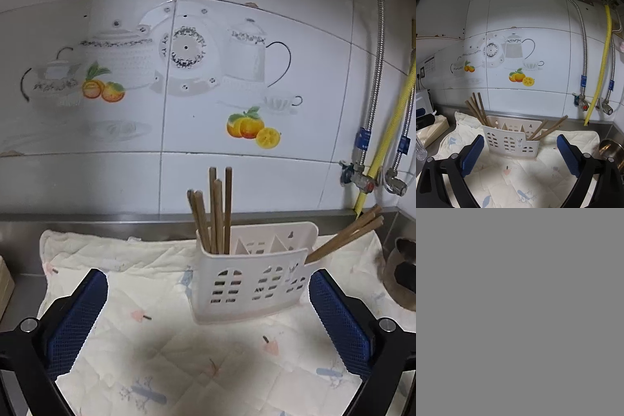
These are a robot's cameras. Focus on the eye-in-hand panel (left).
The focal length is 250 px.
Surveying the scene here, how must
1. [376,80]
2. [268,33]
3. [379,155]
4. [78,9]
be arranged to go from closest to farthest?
[78,9] < [268,33] < [376,80] < [379,155]

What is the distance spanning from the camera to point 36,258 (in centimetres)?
37.4

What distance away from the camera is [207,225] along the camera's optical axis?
0.879ft

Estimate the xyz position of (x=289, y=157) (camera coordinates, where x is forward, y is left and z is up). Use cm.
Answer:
(43.5, -15.0, 9.2)

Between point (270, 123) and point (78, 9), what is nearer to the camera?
point (78, 9)

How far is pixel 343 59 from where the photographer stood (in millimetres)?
361

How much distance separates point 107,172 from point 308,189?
379 millimetres

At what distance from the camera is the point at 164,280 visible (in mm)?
422

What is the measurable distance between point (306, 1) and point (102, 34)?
1.116 ft

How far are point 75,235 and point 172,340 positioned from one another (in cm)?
21.7

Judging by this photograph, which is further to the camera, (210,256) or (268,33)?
(268,33)

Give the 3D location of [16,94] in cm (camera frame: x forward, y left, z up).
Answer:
(27.3, 29.4, 17.1)

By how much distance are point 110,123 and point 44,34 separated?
184mm

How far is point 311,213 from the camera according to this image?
0.497m

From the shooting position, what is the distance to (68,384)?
225 mm

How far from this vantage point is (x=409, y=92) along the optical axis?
0.337m

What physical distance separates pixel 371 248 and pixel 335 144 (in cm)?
30.5

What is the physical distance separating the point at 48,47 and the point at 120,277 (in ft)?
1.278

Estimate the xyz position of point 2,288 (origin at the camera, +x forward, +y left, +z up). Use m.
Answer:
(0.306, 0.350, -0.141)

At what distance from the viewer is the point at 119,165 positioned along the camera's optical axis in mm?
373

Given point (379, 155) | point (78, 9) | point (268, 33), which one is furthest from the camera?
point (379, 155)

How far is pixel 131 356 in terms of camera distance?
0.290m
